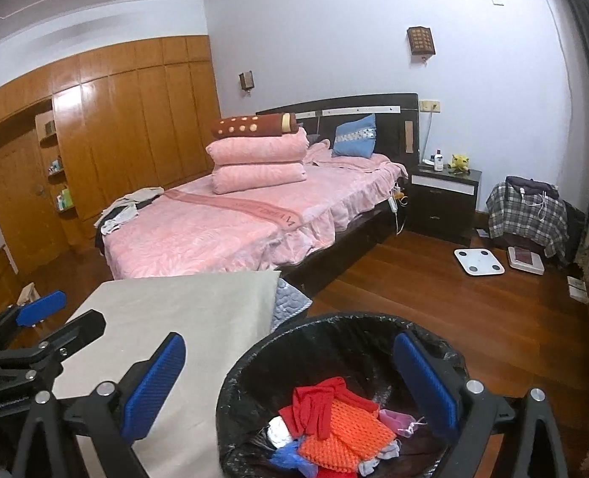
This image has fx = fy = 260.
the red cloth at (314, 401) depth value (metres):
0.36
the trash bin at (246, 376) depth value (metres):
0.34
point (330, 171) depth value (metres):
1.74
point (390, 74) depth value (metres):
1.72
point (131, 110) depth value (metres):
2.53
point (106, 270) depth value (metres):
1.98
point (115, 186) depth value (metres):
2.64
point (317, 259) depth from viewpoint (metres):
1.22
